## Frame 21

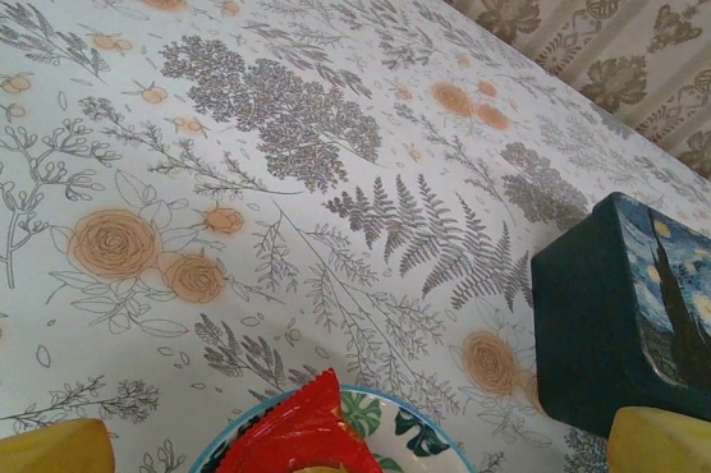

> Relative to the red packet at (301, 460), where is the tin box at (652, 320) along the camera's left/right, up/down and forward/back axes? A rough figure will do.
0.17 m right, then 0.04 m up, then 0.08 m forward
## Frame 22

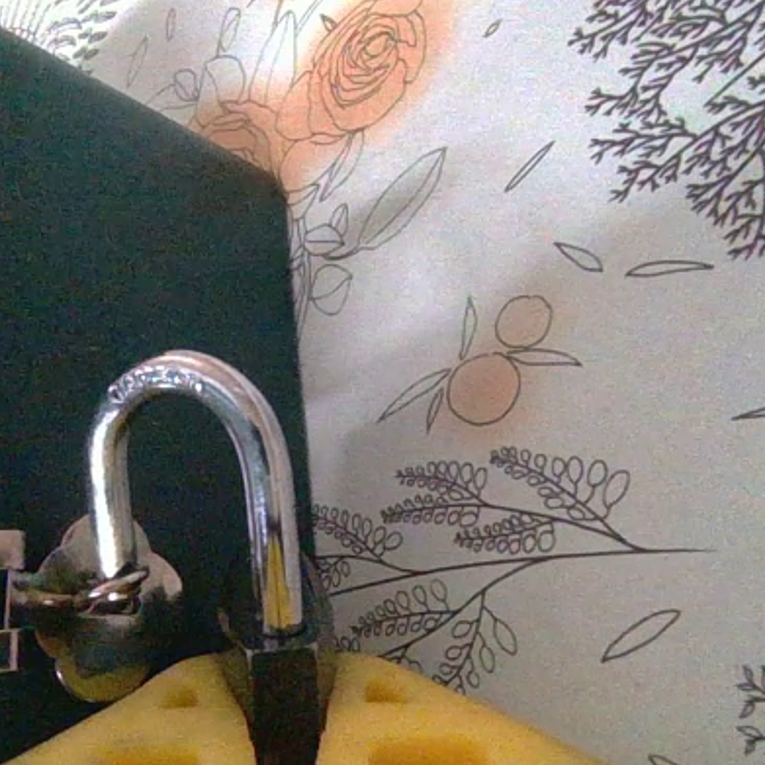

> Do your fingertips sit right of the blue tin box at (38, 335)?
yes
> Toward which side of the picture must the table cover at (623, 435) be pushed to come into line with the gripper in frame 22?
left
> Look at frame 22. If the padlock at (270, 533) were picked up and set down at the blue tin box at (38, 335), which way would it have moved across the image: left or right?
left
